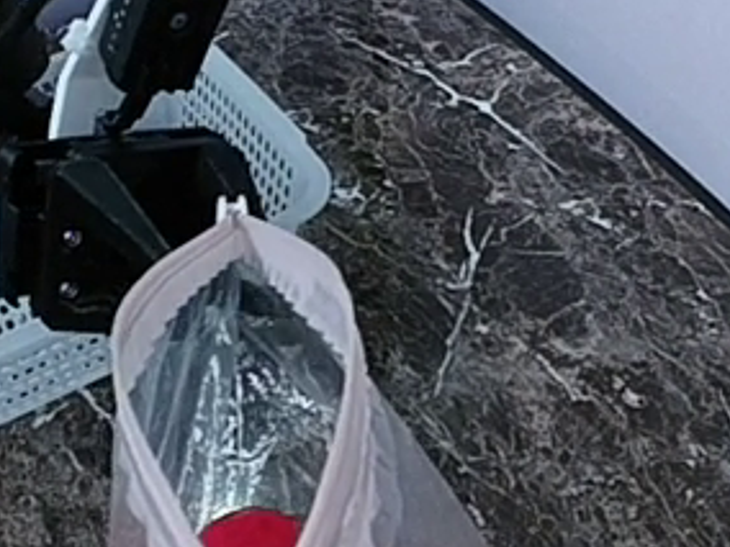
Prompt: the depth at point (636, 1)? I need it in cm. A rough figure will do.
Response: 69 cm or so.

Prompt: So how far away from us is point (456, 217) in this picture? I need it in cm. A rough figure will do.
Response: Somewhere near 65 cm.

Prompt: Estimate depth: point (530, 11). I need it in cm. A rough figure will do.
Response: Around 83 cm.

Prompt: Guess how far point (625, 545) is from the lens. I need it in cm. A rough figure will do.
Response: Somewhere near 47 cm.

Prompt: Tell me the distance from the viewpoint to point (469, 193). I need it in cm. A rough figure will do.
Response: That's 67 cm.

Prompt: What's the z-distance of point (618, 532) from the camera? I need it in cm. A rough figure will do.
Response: I'd estimate 48 cm.

